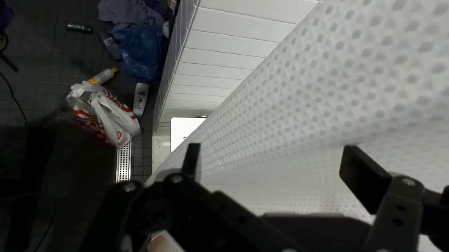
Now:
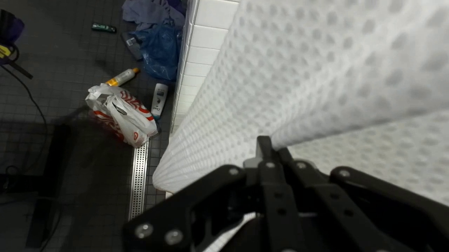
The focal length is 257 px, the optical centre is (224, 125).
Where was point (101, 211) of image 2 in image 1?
[85, 215]
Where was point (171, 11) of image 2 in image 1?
[148, 11]
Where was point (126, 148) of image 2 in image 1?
[108, 149]
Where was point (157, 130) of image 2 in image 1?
[140, 129]
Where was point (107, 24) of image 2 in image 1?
[82, 24]
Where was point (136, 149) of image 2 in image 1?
[119, 149]
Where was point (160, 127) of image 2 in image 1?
[142, 127]
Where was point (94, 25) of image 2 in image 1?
[69, 25]
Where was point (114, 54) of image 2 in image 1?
[91, 55]
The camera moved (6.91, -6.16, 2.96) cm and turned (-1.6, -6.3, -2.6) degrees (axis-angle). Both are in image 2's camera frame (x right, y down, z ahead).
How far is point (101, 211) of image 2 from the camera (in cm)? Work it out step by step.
Match in image 1: (85, 215)
Lens distortion: small
With the camera's turn undone = (85, 215) rotated by (1.6, 6.3, 2.6) degrees = (117, 197)
Shift in x = 117 - 101 = 16 px
Pixels from centre = 117 - 224 = -107 px
Depth = (focal length · move right - pixels from centre · move ahead) / shift = (257 · 6.91 - (-107) · 2.96) / 16 = (1775.87 - (-316.72)) / 16 = 2092.59 / 16 = 130.8 cm
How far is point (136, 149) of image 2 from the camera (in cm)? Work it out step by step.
Match in image 1: (119, 149)
Lens distortion: small
With the camera's turn undone = (119, 149) rotated by (1.6, 6.3, 2.6) degrees = (150, 137)
Shift in x = 150 - 136 = 14 px
Pixels from centre = 150 - 224 = -74 px
Depth = (focal length · move right - pixels from centre · move ahead) / shift = (257 · 6.91 - (-74) · 2.96) / 14 = (1775.87 - (-219.04)) / 14 = 1994.91 / 14 = 142.5 cm
